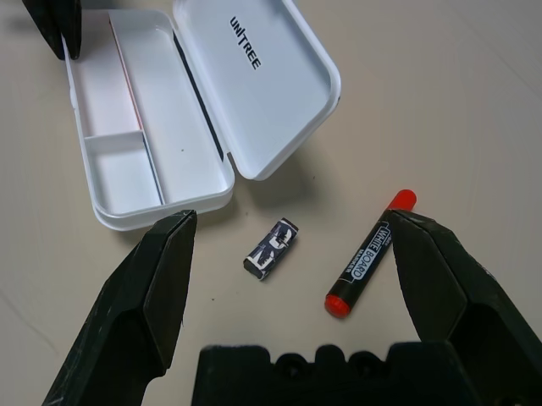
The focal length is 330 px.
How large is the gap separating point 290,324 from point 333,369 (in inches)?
6.12

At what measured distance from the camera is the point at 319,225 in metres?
0.248

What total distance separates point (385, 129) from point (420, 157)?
0.040m

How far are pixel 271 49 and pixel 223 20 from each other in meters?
0.066

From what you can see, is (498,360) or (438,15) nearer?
(498,360)

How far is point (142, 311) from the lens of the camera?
74 millimetres

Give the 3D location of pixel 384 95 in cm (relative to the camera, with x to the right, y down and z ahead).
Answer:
(11.8, -10.8, 33.3)

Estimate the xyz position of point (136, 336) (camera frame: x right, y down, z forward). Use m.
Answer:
(-0.030, 0.031, 0.077)

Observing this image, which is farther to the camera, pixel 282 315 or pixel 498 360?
pixel 282 315

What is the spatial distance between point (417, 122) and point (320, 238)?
0.171 m

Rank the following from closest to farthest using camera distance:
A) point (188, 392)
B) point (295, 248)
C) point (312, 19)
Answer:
point (188, 392), point (295, 248), point (312, 19)

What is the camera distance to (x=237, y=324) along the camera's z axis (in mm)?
202

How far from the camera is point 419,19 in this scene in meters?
0.421

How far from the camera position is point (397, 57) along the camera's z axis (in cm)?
36.9

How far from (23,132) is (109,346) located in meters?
0.222

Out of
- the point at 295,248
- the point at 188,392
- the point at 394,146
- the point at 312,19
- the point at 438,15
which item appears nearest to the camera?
the point at 188,392

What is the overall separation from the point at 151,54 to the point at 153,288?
0.859ft

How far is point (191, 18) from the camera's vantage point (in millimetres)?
291

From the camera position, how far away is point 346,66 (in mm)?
342

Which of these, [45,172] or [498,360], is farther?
[45,172]

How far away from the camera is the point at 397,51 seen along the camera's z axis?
37.5 centimetres

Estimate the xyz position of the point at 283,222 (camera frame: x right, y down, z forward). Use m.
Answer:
(0.012, 0.013, 0.231)

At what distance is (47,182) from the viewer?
0.215 m
